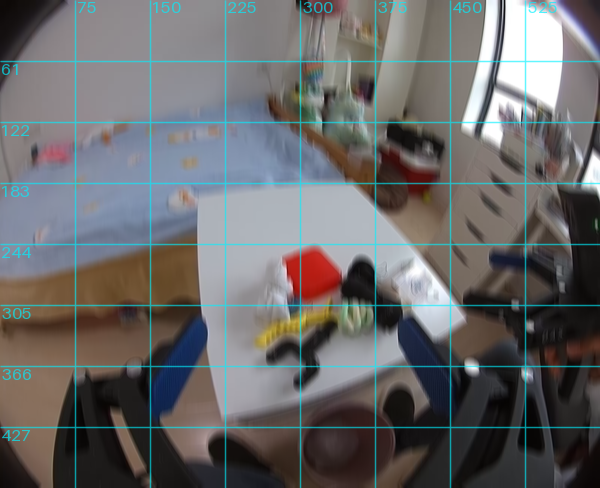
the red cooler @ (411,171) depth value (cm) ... 138.3
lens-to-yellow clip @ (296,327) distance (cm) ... 23.8
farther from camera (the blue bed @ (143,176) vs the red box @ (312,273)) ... blue bed
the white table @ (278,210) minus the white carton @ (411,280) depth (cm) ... 13.2
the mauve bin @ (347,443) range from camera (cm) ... 46.7
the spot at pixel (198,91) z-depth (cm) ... 105.3
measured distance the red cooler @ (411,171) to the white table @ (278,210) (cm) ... 134.9
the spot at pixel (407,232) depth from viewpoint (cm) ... 124.4
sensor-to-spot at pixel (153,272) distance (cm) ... 49.2
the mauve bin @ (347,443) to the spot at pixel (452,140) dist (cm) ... 183.8
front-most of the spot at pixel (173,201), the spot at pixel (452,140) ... spot at pixel (173,201)
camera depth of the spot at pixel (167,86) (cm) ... 94.4
